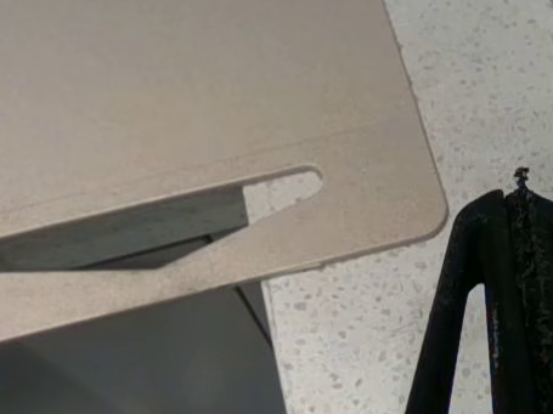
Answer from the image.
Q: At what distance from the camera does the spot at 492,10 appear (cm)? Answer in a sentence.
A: The distance between the camera and the spot at 492,10 comes out to 38.0 cm.
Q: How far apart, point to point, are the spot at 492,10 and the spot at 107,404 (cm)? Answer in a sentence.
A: Measured in 3D, the distance from the spot at 492,10 to the spot at 107,404 is 37.9 cm.
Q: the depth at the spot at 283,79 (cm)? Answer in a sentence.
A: Seen from the camera, the spot at 283,79 lies at a depth of 37.9 cm.
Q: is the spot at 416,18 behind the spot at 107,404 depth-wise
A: Nope
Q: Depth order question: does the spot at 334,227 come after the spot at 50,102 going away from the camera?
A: Nope
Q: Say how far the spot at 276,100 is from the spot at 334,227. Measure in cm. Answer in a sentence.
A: The distance separating the spot at 276,100 and the spot at 334,227 is roughly 7.4 cm.
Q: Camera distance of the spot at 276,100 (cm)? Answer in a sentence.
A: From the lens, the spot at 276,100 is about 37.4 cm away.
